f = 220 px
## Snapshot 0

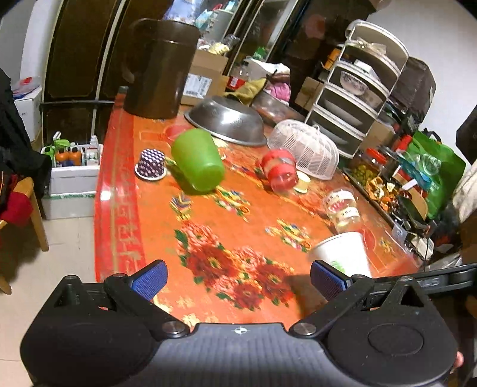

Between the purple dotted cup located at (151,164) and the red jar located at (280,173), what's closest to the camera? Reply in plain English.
It looks like the purple dotted cup is nearer.
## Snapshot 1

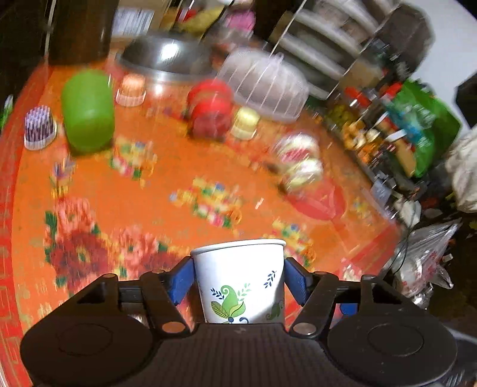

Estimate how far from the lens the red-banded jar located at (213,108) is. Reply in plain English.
I'd say 26.0 cm.
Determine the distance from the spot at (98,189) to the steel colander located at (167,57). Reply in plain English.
About 33.4 cm.
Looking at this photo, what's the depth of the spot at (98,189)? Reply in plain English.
Approximately 19.1 cm.
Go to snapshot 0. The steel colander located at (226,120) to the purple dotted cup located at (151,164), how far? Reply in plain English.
It's about 30.2 cm.
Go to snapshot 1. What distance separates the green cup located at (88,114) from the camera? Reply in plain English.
Close to 16.9 cm.
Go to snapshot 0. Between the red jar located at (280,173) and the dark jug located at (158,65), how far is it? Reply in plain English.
Looks like 37.6 cm.
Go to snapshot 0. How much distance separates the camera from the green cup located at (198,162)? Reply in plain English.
About 30.1 cm.
